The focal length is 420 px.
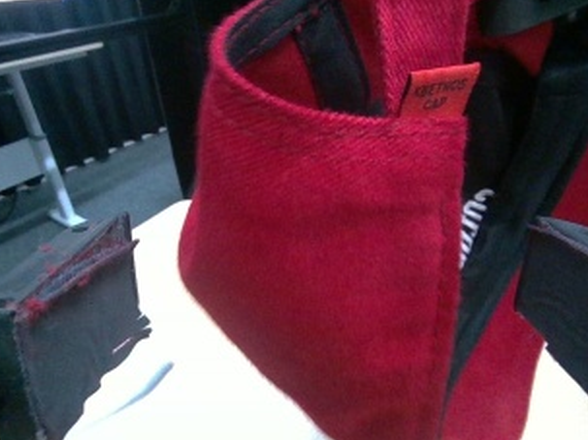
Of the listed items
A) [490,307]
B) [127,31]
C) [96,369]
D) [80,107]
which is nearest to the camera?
[96,369]

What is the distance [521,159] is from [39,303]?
0.624ft

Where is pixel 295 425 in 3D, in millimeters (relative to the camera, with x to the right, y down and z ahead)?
(1, 170, 346)

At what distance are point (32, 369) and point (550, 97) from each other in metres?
0.195

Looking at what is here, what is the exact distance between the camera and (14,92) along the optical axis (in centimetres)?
145.4

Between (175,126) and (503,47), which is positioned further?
(175,126)

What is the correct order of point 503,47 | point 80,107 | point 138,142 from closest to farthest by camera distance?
point 503,47, point 80,107, point 138,142

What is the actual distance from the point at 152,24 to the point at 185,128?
0.374 metres

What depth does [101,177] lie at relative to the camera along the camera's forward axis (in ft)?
7.166

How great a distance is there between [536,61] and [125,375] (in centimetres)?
40.2

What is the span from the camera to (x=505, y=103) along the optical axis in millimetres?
181

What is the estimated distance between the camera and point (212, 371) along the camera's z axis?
0.395 meters

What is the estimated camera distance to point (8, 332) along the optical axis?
6.5cm

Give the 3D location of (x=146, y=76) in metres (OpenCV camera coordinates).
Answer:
(-0.856, -0.834, 2.423)

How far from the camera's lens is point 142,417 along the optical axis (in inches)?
14.07

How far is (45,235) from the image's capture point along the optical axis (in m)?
1.734

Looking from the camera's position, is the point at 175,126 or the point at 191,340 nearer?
the point at 191,340

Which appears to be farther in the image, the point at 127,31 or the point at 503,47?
the point at 127,31

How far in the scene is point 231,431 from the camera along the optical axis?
1.128 ft

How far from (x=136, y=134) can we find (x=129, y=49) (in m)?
0.476

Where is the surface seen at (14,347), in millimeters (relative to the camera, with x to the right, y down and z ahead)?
(-44, 20, 66)

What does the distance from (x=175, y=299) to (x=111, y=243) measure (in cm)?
41.0

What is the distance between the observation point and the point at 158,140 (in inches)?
101.85
